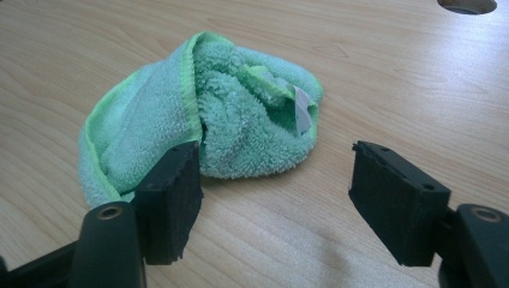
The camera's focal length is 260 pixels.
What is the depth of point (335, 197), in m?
0.14
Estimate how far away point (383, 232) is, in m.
0.08
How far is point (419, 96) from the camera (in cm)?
18.5
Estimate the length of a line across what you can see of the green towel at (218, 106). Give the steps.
Real size: about 15.9 cm
Endpoints: (80, 133), (321, 87)
Apparent size = sqrt((321 - 80)^2 + (133 - 87)^2) = 245 px
